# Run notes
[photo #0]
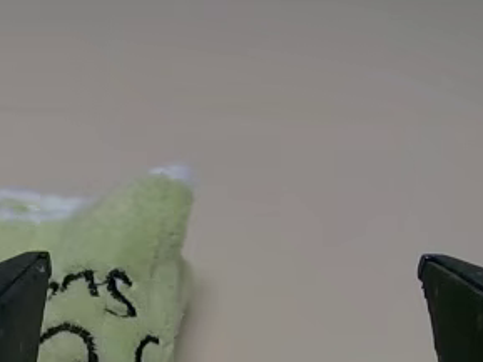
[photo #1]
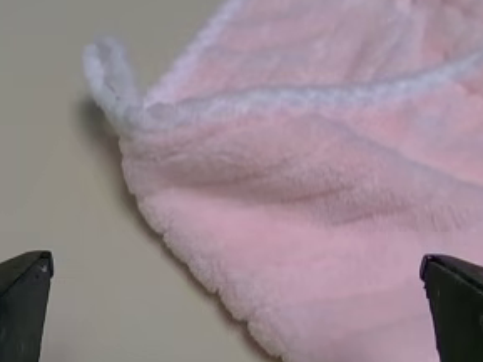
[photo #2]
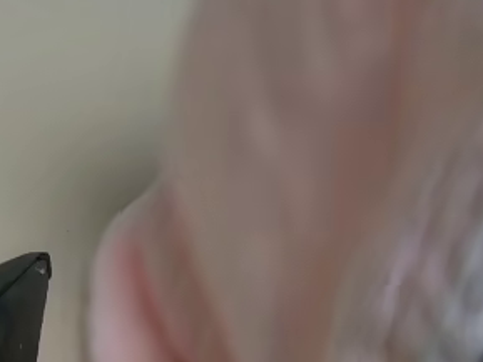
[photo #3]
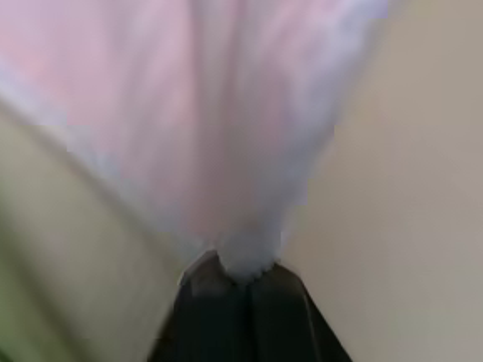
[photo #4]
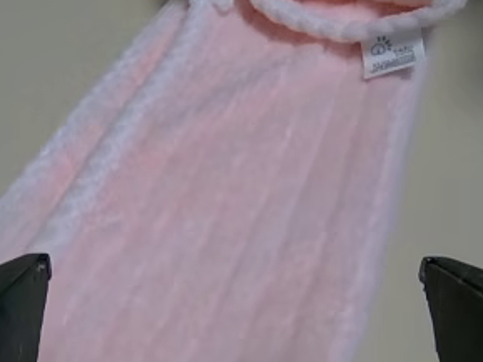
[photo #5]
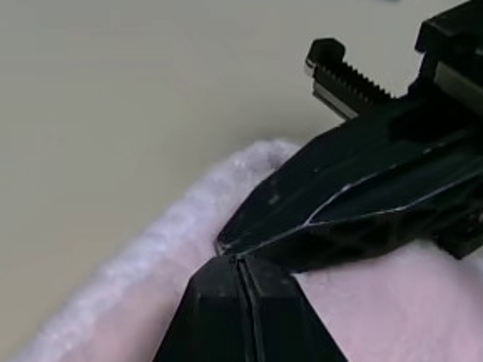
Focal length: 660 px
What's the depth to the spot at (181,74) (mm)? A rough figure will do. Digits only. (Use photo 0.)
483

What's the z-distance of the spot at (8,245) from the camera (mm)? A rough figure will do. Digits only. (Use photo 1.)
210

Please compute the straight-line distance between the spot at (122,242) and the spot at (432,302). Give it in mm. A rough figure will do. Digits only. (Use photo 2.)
185

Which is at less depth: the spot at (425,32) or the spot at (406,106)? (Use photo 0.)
spot at (406,106)

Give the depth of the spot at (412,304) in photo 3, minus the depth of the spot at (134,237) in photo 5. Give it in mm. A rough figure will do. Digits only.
-60

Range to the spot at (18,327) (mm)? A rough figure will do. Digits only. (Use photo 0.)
102

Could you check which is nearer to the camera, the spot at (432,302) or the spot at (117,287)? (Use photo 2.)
spot at (432,302)

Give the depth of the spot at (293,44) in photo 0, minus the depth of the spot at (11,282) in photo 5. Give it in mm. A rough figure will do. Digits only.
364

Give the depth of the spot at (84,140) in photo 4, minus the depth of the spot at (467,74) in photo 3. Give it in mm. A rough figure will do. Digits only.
73

